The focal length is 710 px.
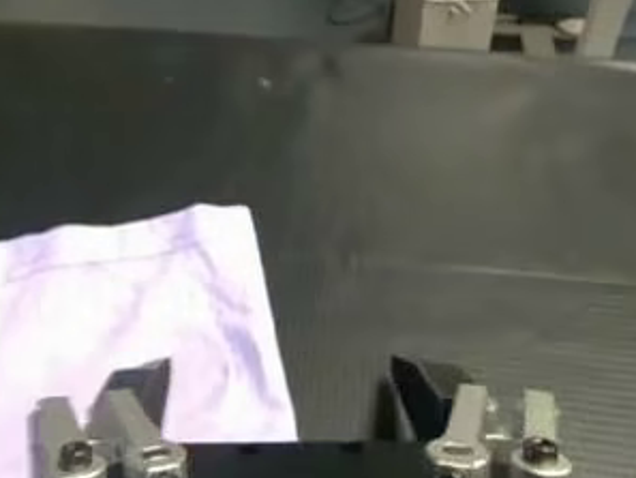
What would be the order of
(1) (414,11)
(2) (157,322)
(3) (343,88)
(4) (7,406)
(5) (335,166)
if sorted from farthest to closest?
(1) (414,11) > (3) (343,88) > (5) (335,166) > (2) (157,322) > (4) (7,406)

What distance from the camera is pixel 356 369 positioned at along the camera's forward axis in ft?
0.784

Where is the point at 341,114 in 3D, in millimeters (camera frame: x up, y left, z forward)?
(58, -10, 330)

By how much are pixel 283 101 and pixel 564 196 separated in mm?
132

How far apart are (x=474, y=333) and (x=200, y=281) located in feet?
0.327

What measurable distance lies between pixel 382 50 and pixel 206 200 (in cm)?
13.8

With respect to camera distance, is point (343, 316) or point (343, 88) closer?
point (343, 316)

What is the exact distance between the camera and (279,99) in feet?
1.106

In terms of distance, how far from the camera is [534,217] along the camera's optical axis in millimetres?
288

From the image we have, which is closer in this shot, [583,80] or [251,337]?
[251,337]

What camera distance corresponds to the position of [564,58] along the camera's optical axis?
363mm

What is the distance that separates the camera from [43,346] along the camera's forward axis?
24.0cm

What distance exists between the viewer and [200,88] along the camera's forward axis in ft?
1.122

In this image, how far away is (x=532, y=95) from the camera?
0.343 m

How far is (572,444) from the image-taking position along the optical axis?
22.4 centimetres

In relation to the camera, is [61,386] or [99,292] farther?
[99,292]

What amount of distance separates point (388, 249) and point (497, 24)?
176.7 cm

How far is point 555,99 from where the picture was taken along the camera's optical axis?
0.340 metres

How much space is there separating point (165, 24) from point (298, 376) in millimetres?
1819

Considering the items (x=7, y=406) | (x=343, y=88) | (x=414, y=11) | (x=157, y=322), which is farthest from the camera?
(x=414, y=11)

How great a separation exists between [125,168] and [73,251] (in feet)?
0.167

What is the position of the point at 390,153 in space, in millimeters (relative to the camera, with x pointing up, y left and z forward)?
(38, -31, 312)

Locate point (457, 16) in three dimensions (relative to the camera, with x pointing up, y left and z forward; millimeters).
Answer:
(342, -210, 1087)
